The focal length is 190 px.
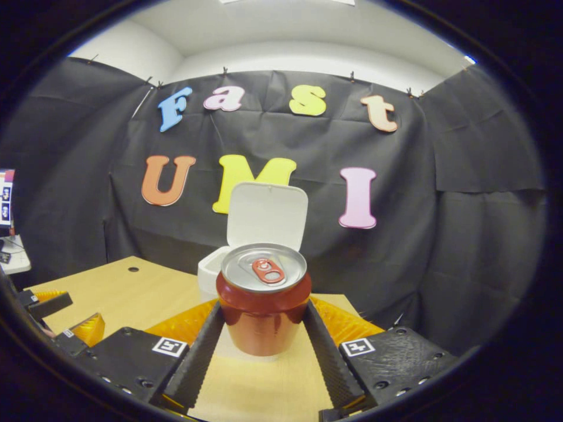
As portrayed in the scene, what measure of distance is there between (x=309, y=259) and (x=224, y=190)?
0.506 meters

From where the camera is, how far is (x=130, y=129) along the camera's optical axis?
0.751m

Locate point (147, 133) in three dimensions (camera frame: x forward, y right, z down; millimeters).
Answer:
(795, -773, -538)

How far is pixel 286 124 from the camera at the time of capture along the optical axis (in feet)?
2.648

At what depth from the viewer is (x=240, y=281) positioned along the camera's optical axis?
0.097 meters

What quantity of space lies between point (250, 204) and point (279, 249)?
332mm

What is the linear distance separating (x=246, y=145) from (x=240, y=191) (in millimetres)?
464

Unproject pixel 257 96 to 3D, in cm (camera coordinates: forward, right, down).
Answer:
(82.3, -11.0, -70.6)

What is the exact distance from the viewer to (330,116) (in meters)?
0.795

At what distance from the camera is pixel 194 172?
2.633 feet

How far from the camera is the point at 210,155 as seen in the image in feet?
2.644

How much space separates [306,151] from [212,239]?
612mm

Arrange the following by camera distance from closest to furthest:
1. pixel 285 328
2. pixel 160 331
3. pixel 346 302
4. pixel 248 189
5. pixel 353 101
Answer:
pixel 160 331
pixel 285 328
pixel 248 189
pixel 346 302
pixel 353 101

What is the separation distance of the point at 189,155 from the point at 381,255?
1057 mm

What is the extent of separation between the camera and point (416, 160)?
2.351ft

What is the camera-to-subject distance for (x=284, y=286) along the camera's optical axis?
9.7cm

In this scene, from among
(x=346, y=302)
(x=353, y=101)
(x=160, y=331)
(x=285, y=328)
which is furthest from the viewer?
(x=353, y=101)

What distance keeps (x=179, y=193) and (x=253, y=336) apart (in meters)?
0.852

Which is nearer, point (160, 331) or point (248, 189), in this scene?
point (160, 331)

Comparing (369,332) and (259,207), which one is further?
(259,207)

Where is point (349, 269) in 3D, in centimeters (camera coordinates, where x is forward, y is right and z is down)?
(75.4, 30.6, 28.9)

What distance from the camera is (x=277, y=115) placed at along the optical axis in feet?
2.663

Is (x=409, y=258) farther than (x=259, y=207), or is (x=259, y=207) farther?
(x=409, y=258)
